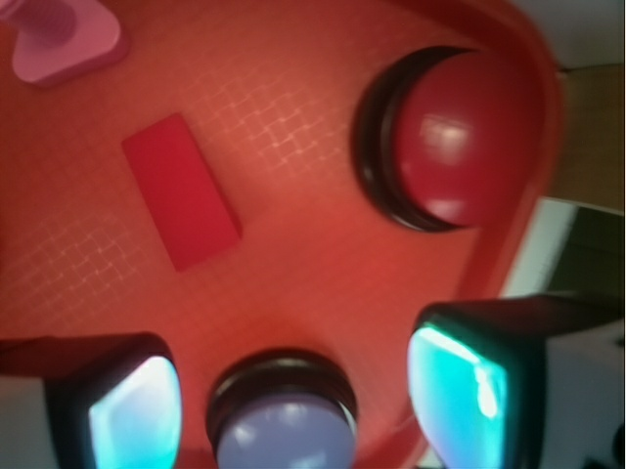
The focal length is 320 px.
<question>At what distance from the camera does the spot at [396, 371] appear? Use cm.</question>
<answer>18.9 cm</answer>
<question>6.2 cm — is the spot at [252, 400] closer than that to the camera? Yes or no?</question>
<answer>no</answer>
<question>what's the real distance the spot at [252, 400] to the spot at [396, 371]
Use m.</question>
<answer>0.089 m</answer>
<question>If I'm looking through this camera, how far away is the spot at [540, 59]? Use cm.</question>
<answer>14.3 cm</answer>
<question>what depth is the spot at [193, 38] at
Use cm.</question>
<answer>13.3 cm</answer>
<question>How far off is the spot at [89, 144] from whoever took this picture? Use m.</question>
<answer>0.137 m</answer>
